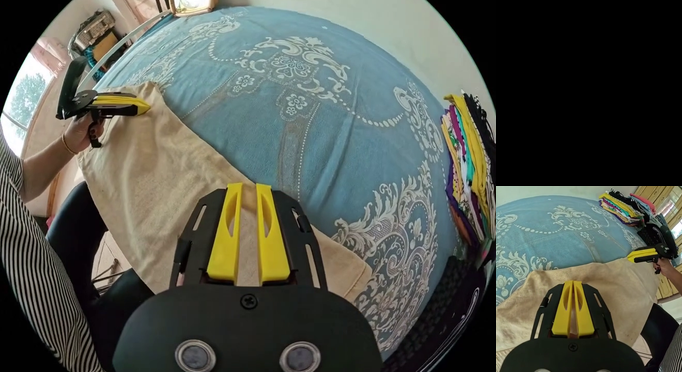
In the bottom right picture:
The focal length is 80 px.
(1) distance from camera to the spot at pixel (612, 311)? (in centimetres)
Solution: ~34.8 cm
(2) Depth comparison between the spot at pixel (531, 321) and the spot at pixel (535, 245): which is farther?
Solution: The spot at pixel (535, 245)
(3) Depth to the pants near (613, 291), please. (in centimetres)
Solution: ~39.6 cm
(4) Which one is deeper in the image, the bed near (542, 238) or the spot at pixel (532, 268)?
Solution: The bed near (542, 238)
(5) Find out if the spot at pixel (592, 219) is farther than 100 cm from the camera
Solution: No
